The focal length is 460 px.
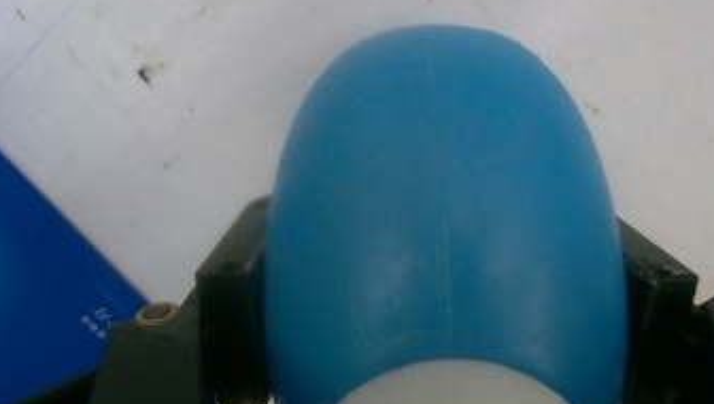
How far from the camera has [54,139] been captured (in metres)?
0.228

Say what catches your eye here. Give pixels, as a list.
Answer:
- bottle [445, 200]

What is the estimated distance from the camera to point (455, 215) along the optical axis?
0.219 ft

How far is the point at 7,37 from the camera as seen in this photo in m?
0.214

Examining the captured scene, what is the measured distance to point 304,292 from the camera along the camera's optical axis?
0.070 metres

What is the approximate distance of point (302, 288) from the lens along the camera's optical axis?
70 mm

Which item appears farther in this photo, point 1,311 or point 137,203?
point 137,203

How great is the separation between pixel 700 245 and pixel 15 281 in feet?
1.034

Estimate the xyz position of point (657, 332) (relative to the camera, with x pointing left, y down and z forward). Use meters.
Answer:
(-0.047, 0.021, 0.070)

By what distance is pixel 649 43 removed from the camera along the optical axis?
0.630 feet

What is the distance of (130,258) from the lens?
246 mm

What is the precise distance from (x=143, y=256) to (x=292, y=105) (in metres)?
0.114

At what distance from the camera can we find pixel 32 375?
0.611 feet

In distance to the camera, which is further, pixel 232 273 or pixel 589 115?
pixel 589 115

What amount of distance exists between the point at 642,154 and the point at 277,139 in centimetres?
17.0

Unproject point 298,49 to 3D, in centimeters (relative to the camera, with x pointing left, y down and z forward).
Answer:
(2.6, -6.7, 20.5)

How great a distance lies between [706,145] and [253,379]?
0.740ft

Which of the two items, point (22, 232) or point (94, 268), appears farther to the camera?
point (94, 268)
